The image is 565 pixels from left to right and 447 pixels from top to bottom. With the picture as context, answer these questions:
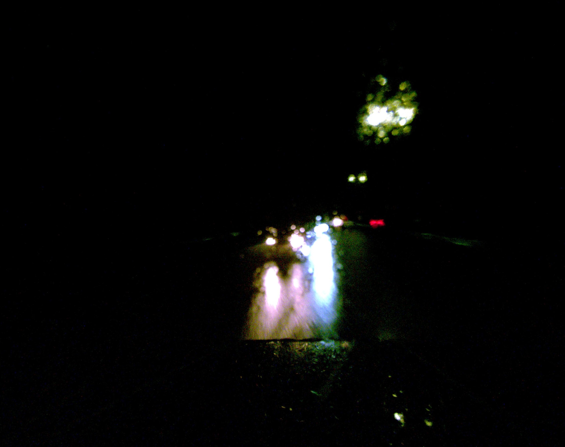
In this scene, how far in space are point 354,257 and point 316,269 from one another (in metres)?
2.72

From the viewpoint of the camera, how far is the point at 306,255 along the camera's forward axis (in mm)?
10796

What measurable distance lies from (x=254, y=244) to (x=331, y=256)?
329 inches

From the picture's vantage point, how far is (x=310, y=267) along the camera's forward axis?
26.4ft

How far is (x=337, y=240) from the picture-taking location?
60.5 ft

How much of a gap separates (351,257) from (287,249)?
9.11ft

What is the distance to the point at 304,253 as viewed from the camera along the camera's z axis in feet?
33.1

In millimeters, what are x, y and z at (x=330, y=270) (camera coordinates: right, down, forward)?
(1585, 1551, 7400)

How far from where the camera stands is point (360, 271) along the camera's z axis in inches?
275

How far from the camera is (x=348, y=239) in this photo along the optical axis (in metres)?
18.5

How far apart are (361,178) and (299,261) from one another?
140 ft

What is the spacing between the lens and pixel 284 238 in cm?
1005

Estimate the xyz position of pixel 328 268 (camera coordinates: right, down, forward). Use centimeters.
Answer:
(161, 154, 773)

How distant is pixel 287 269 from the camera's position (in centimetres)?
986

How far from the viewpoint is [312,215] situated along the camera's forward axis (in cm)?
6542

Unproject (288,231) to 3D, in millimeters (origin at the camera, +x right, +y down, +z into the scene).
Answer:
(247, 373, 9961)

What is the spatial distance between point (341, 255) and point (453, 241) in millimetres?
4181

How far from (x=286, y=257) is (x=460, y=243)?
6469 mm
